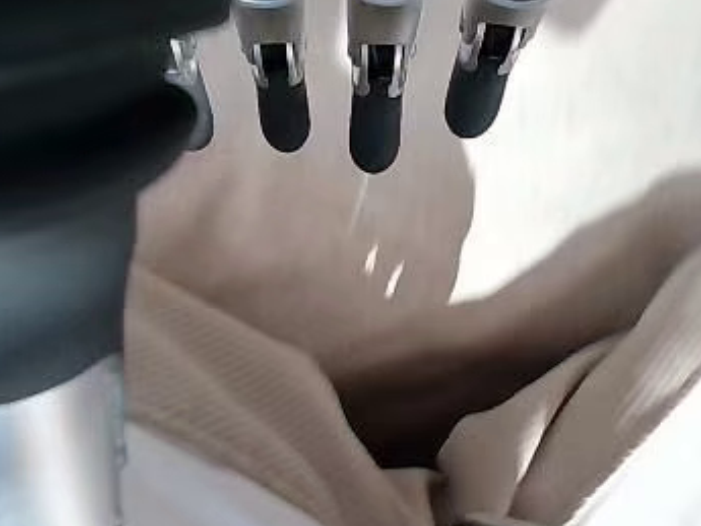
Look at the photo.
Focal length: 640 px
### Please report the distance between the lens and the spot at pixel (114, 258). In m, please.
The camera is 0.071 m from the spot at pixel (114, 258).

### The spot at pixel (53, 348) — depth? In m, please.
It's 0.072 m away.

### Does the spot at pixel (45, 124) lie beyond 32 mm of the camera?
Yes.

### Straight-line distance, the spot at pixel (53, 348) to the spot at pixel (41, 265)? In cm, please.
Roughly 1.3 cm.

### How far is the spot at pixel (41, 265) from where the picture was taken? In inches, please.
I'd estimate 2.5 in.

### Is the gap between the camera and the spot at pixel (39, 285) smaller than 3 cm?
No.

